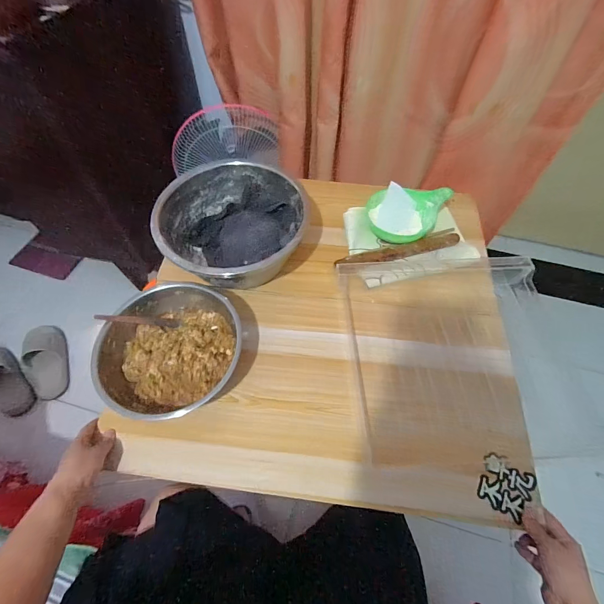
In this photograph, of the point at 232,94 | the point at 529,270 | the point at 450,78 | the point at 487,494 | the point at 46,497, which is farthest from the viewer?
the point at 232,94

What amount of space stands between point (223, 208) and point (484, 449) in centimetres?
68.7

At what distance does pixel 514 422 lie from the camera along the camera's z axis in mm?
536

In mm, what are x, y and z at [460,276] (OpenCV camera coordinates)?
(323, -53, 662)

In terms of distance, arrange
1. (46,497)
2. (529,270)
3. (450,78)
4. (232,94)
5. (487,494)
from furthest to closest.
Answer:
(232,94) > (450,78) > (529,270) > (487,494) > (46,497)

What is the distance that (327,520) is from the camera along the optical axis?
589 millimetres

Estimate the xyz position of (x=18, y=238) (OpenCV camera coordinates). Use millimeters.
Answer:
(-1247, -279, 1433)

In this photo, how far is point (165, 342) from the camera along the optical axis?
1.805 feet

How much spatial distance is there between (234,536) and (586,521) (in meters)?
1.276

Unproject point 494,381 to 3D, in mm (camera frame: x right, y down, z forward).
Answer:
(331, 137, 560)

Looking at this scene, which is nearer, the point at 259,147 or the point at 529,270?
the point at 529,270

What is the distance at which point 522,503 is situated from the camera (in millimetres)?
479

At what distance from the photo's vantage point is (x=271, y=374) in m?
0.581

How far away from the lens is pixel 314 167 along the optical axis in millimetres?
1132

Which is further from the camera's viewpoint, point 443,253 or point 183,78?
point 183,78

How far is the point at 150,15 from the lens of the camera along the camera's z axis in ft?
3.061

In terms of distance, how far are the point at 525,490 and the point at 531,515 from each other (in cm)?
3.0

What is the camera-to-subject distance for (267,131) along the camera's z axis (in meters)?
1.034

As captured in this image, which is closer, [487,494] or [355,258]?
[487,494]

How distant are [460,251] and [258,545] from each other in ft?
2.247

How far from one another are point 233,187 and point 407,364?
516 millimetres

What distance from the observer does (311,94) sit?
38.31 inches

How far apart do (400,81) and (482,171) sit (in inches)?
14.85
